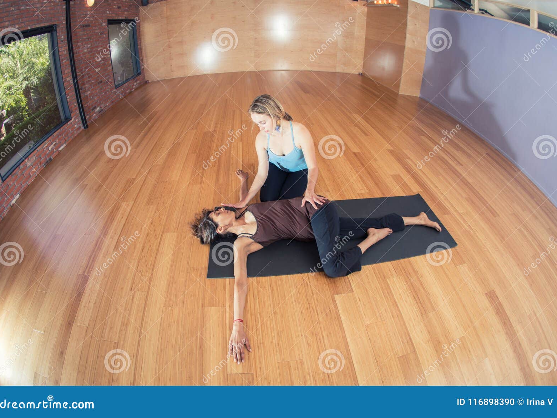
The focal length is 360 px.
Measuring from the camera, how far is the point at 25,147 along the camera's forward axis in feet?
12.2

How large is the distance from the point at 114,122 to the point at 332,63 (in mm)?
4811

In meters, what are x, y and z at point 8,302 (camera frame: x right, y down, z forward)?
(-1.73, 0.60, 2.33)

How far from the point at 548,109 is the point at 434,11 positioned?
2.88 m

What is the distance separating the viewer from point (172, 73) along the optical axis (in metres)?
7.71

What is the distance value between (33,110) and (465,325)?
14.8 feet

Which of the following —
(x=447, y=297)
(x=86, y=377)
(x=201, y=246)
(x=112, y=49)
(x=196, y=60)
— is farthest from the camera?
(x=196, y=60)

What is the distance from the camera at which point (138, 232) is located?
114 inches

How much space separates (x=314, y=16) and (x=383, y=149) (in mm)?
4962

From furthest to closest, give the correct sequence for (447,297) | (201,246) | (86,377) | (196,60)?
(196,60) → (201,246) → (447,297) → (86,377)

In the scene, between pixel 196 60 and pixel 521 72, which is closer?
pixel 521 72

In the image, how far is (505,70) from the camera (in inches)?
148

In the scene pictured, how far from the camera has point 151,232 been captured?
2.89 metres

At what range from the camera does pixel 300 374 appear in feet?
6.25

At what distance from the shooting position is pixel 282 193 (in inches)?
120

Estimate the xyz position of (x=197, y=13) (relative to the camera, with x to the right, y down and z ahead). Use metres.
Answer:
(-1.67, -4.03, 7.51)

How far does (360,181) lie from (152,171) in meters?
2.12

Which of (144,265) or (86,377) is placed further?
(144,265)

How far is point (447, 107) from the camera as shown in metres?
5.05

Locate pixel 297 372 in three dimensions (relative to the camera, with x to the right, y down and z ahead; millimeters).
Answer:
(97, 858, 1914)

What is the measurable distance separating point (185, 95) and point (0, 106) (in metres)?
3.32

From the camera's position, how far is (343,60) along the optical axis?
7.84 metres

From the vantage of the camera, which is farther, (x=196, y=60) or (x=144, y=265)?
(x=196, y=60)
